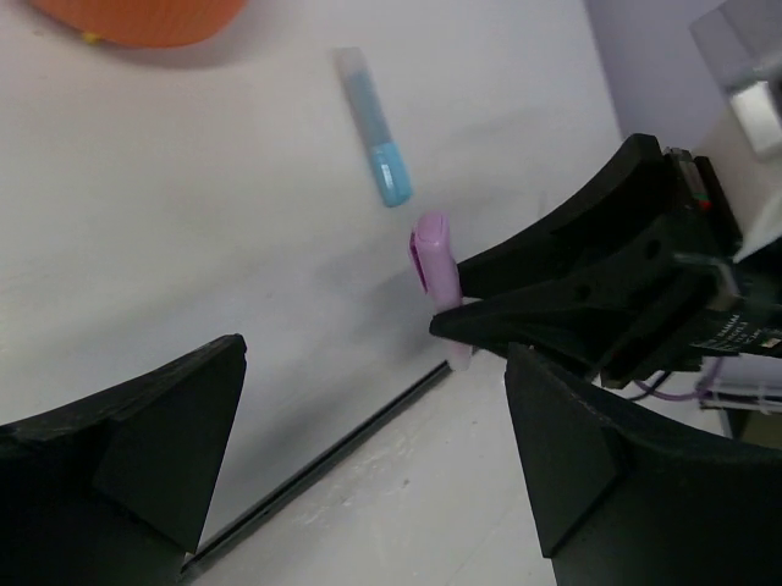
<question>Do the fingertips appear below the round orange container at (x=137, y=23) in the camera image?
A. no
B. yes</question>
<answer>B. yes</answer>
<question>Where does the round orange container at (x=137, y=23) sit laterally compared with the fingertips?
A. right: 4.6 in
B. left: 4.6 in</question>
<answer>B. left: 4.6 in</answer>
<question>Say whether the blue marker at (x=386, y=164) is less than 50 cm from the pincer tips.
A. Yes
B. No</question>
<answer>A. Yes</answer>
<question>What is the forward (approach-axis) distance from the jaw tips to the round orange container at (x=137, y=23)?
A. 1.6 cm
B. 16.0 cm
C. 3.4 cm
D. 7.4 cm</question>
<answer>B. 16.0 cm</answer>
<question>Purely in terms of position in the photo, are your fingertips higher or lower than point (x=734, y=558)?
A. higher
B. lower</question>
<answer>A. higher</answer>
